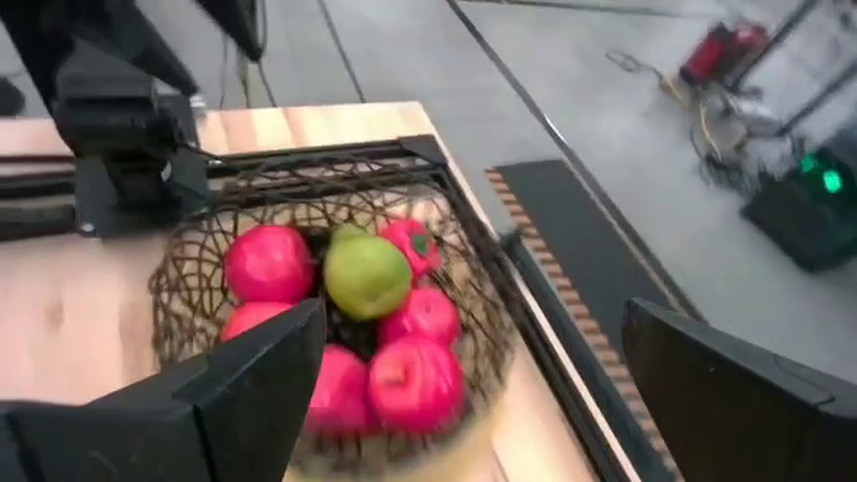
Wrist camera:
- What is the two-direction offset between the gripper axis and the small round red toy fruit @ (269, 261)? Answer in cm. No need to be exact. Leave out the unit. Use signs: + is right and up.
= [-16, -10]
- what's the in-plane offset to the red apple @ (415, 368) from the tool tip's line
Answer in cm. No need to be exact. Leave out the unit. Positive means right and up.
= [-2, -15]
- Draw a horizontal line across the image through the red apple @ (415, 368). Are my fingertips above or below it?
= above
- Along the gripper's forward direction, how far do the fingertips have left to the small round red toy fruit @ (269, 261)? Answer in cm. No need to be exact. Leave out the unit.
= 26
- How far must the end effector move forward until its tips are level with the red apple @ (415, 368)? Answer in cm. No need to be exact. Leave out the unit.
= 18
